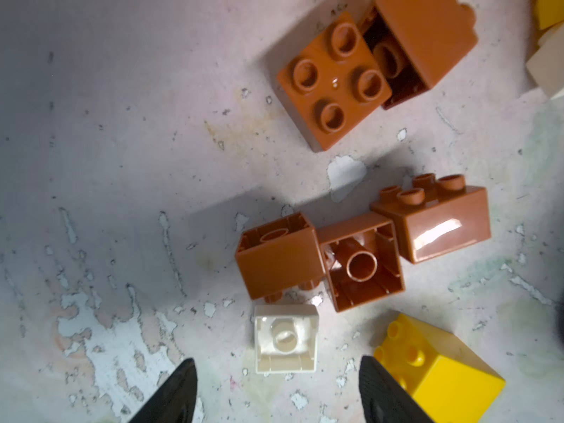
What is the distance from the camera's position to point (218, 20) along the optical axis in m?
0.100

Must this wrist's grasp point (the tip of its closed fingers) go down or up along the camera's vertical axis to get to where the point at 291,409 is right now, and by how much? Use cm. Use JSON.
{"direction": "down", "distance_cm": 5.6}

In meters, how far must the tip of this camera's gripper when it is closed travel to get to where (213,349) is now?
0.053

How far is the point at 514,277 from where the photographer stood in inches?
5.18

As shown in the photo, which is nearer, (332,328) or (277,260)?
(277,260)

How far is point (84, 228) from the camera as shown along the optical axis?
4.34 inches

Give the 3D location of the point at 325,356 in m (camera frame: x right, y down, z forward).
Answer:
(0.025, 0.078, 0.133)

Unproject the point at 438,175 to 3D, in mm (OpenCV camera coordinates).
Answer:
(76, -16, 118)

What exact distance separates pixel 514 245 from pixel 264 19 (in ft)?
0.529

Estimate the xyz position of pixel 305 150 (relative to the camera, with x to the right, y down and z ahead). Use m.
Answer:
(0.011, -0.026, 0.111)

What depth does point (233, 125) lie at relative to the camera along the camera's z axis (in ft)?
0.351

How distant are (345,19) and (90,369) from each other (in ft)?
0.638

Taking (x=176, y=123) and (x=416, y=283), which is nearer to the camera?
(x=176, y=123)

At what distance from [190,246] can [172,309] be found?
0.034 m

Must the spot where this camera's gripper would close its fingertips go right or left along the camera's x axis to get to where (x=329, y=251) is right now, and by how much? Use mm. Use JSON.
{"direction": "right", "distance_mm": 25}

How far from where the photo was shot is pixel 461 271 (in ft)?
0.423

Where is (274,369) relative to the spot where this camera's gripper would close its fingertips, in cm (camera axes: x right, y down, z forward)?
(-0.2, 2.2, 3.1)

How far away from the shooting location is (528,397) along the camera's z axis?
5.87 inches

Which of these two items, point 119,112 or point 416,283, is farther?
point 416,283

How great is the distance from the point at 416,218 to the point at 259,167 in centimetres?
6.8

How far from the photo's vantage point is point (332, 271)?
4.61 inches

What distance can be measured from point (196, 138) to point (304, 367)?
11.7 centimetres

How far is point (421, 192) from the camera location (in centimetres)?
9.2

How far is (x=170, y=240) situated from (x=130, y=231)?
1.8cm

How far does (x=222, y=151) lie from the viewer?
10.9 cm
